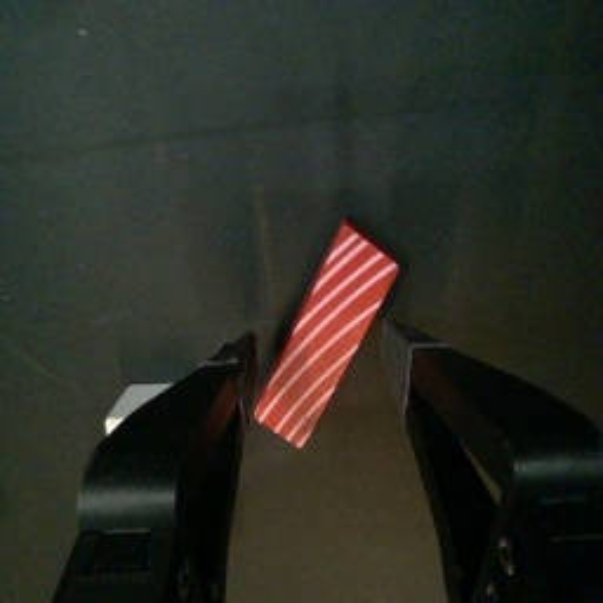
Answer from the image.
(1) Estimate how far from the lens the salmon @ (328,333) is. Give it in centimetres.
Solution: ~13.8 centimetres.
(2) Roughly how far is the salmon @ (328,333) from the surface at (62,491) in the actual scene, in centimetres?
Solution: ~15.6 centimetres.
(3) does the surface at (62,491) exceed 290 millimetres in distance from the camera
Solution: No.
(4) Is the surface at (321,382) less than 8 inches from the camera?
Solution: Yes.
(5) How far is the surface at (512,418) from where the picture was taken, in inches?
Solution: ~3.1 inches.
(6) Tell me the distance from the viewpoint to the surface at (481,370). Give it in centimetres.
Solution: ~9.9 centimetres.
